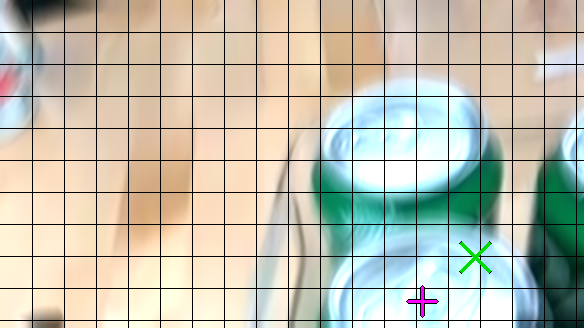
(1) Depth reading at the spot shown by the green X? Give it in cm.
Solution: 18.4 centimetres
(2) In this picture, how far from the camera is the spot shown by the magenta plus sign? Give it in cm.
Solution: 17.7 centimetres
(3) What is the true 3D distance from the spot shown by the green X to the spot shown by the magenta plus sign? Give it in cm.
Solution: 2.0 centimetres
